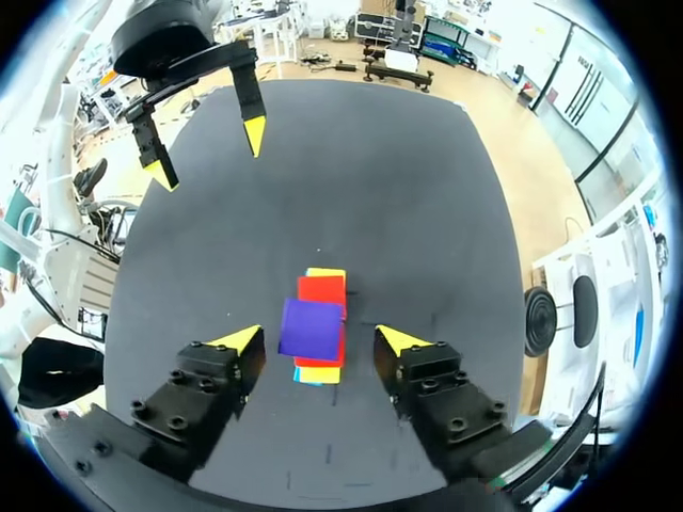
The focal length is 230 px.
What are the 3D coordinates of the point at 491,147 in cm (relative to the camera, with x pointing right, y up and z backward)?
(143.9, 88.7, -144.2)

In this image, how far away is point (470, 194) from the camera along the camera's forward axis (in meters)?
0.319

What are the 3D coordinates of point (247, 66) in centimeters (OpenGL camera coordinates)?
(-6.9, 15.7, -13.8)

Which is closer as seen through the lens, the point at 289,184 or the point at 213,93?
the point at 289,184

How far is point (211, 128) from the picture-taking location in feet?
1.234

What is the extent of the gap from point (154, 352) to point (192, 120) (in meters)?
0.485

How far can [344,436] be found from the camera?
19.5cm

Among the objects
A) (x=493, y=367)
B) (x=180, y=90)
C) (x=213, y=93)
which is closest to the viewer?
(x=180, y=90)

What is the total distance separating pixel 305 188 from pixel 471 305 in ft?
0.935

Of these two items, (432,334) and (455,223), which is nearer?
(432,334)

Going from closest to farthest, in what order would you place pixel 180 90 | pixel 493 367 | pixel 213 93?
pixel 180 90 → pixel 493 367 → pixel 213 93

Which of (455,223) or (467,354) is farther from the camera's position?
(455,223)

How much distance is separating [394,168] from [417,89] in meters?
2.199

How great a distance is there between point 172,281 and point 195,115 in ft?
1.309

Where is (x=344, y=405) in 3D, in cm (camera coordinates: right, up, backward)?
(1.9, -17.9, -21.1)

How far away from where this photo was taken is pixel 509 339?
0.230 meters

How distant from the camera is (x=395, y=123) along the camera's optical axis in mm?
377

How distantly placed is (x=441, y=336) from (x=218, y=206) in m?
0.355

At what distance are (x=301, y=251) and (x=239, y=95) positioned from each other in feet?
0.631

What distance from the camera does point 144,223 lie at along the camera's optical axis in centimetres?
29.6

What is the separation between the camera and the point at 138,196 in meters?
1.244

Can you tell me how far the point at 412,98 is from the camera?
419 mm

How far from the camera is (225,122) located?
1.251 feet
